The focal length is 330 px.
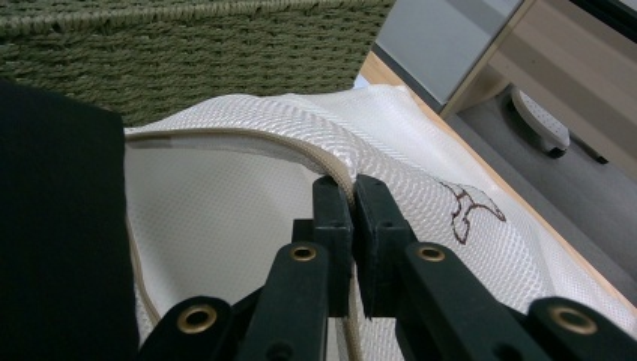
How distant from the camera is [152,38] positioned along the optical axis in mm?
215

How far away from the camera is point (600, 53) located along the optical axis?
1041mm

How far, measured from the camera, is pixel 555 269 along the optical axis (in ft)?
1.064

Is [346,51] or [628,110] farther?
[628,110]

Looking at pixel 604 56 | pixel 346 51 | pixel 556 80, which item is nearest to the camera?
pixel 346 51

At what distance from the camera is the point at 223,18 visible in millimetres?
234

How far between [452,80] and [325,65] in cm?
121.0

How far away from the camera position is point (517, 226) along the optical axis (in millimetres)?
344

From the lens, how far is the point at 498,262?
0.680 ft

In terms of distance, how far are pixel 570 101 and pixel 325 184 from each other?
138.7 cm

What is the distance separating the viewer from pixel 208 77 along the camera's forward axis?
267mm

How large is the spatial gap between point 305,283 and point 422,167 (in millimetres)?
324

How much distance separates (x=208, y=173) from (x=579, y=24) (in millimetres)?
1317

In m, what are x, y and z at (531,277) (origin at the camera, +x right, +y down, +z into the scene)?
(0.144, 0.066, 0.219)

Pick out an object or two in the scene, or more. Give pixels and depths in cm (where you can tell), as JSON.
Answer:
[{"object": "garment", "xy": [53, 226]}, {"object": "bag", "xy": [421, 158], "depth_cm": 36.9}]

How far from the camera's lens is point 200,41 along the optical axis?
23.7cm

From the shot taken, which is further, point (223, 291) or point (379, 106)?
point (379, 106)

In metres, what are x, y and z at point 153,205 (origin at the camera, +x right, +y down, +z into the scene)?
(-0.123, 0.019, 0.244)
